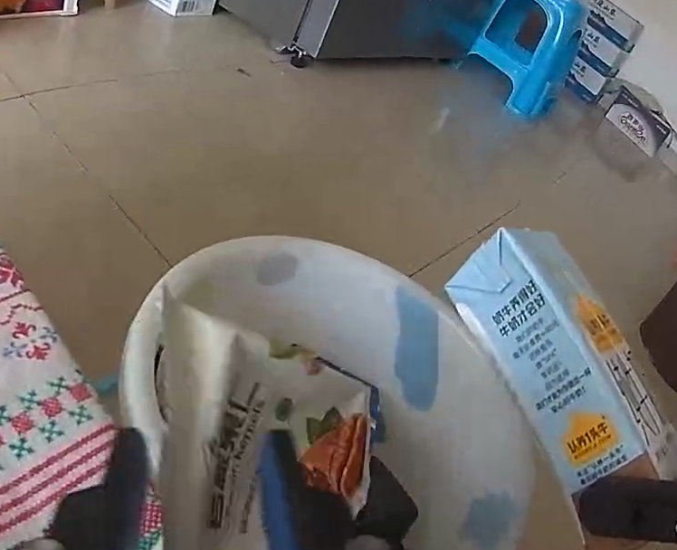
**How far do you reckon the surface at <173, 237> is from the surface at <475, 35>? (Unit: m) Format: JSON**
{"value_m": 1.508}

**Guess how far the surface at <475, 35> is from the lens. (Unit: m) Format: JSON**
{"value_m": 1.769}

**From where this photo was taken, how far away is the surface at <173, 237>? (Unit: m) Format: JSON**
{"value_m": 0.685}

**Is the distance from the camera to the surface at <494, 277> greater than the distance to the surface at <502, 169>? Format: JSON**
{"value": false}

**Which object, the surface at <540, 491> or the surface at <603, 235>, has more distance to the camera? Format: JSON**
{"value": "surface at <603, 235>"}

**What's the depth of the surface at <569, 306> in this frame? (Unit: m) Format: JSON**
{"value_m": 0.179}

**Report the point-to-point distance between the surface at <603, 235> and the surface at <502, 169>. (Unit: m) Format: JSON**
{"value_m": 0.339}

